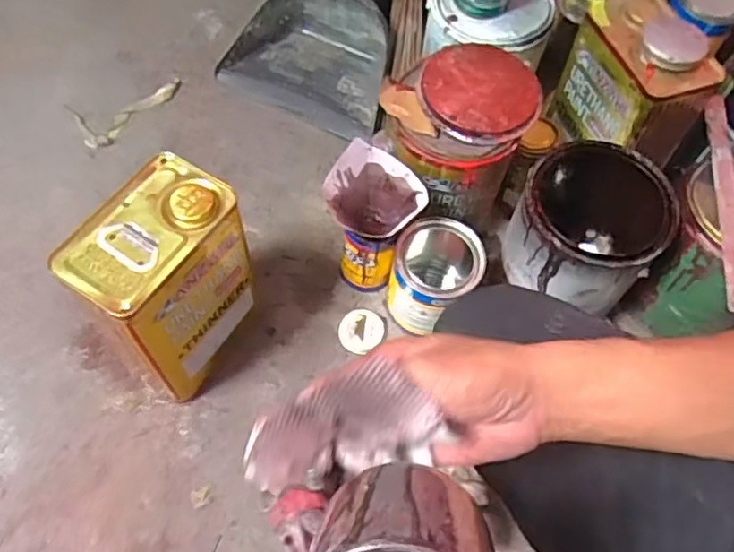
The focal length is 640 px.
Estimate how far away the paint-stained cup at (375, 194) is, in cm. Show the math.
Endpoints: (336, 160), (411, 221)
Physical size ≈ 11.6 cm
Size in pixels = sqrt((411 - 336)^2 + (221 - 160)^2) = 97 px
Distance from the camera = focal length * physical size / size in pixels = 640 * 11.6 / 97 = 76.5 cm
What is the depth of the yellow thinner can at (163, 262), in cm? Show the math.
Endpoints: (73, 231), (208, 375)
Physical size ≈ 22.1 cm
Size in pixels = sqrt((208 - 73)^2 + (375 - 231)^2) = 197 px
Distance from the camera = focal length * physical size / size in pixels = 640 * 22.1 / 197 = 71.8 cm
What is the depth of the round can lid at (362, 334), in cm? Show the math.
Endpoints: (337, 331), (386, 331)
Physical size ≈ 6.5 cm
Size in pixels = 386 - 337 = 49 px
Distance from the camera = focal length * physical size / size in pixels = 640 * 6.5 / 49 = 84.9 cm
